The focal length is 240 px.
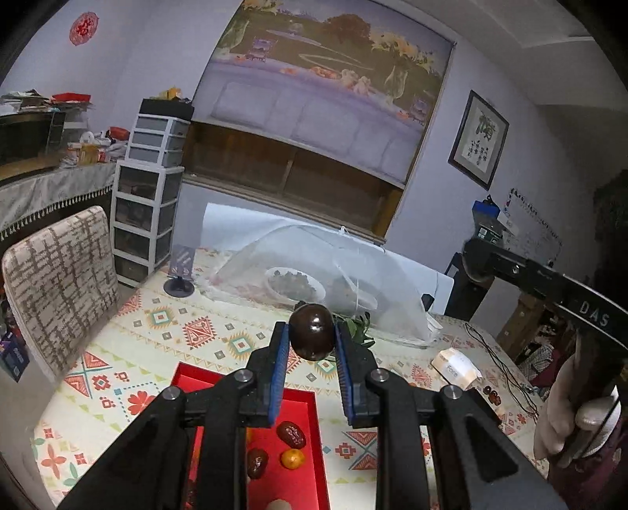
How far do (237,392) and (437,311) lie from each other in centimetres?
137.3

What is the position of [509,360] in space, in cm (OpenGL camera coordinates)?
(90.5, -43.4, -76.2)

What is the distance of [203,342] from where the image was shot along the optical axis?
1.379 feet

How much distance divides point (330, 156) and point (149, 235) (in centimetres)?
122.7

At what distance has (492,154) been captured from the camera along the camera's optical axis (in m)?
1.408

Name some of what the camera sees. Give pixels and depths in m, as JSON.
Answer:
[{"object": "tray", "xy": [306, 400], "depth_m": 0.375}]

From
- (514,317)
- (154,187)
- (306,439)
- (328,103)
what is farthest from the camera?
(514,317)

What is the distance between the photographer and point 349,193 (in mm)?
1622

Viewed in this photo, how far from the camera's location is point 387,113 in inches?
50.59

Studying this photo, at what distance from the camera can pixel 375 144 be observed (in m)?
1.372

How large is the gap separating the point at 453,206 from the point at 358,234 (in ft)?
2.611

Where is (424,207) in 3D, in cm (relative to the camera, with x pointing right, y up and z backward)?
(81.1, 42.0, -156.7)

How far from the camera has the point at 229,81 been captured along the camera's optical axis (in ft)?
3.693

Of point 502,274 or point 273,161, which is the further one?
point 273,161

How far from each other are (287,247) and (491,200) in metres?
1.658

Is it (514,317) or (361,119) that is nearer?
(361,119)

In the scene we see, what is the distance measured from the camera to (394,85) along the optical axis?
1.198m

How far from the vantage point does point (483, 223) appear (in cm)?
153.7
